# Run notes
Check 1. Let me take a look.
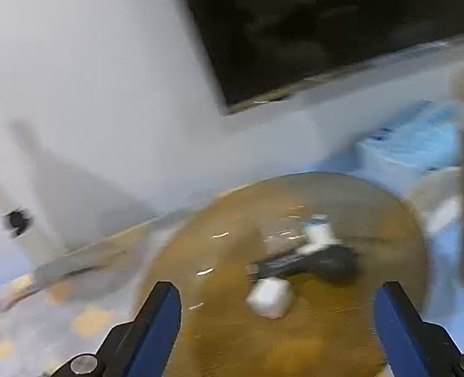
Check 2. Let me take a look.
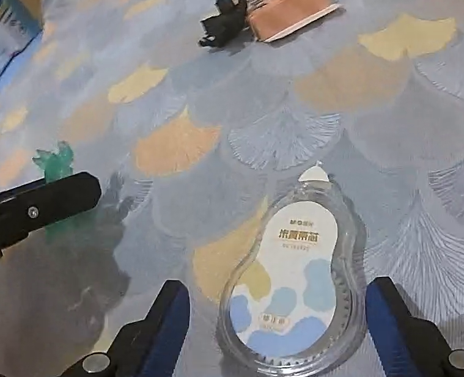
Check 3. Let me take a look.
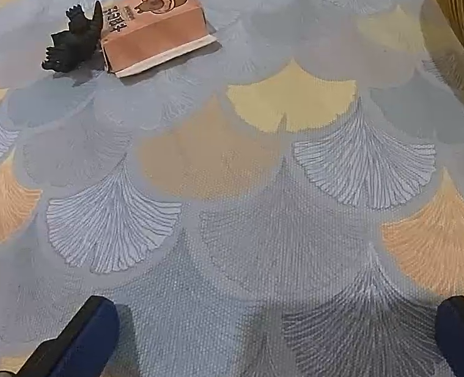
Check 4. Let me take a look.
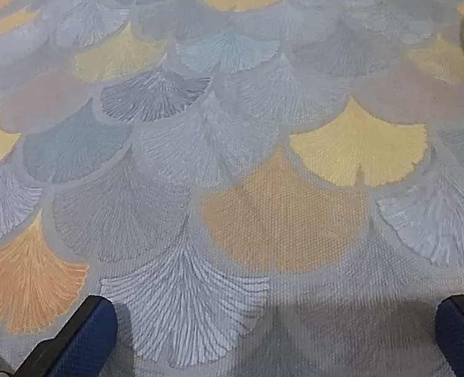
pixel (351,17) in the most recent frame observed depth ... 20.0 cm
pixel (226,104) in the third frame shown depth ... 16.0 cm
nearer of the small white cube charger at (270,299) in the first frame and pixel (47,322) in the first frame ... the small white cube charger at (270,299) in the first frame
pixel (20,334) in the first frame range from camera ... 46.6 cm
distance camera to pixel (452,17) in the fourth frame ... 20.1 cm
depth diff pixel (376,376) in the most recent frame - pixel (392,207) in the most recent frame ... -3.2 cm
